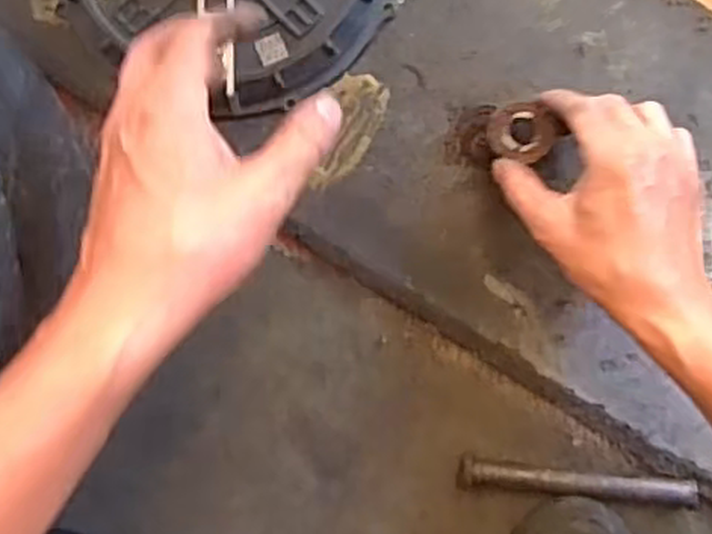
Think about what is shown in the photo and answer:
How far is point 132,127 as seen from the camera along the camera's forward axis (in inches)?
12.92

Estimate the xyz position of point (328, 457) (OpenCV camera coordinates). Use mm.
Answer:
(-16, 118, 568)

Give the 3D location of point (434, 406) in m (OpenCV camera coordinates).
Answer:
(0.052, 0.086, 0.560)

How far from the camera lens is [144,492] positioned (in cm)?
59.3

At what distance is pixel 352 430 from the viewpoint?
56.5 cm

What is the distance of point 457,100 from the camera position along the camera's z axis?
0.530 m

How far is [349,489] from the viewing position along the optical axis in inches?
22.39

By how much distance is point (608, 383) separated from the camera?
0.548 metres

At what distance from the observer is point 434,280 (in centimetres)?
54.6

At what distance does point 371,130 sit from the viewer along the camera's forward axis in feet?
1.752

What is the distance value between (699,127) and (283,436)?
12.96 inches

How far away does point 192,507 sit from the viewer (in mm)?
591

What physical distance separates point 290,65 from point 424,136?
95 millimetres

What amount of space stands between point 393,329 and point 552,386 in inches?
4.21

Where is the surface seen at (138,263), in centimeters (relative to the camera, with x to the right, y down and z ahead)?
(-7.7, -0.3, 31.0)
